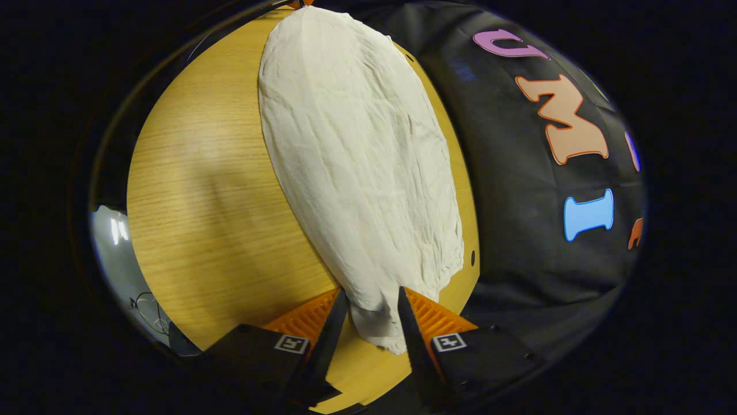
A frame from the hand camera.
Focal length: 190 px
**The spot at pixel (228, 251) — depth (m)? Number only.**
0.083

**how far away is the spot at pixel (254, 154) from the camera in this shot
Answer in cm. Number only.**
10.0

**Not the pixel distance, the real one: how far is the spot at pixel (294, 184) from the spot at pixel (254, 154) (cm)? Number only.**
3.8

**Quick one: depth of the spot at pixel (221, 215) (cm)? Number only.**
8.3

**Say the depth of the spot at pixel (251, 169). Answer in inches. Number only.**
3.9

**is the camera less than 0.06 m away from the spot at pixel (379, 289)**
No.

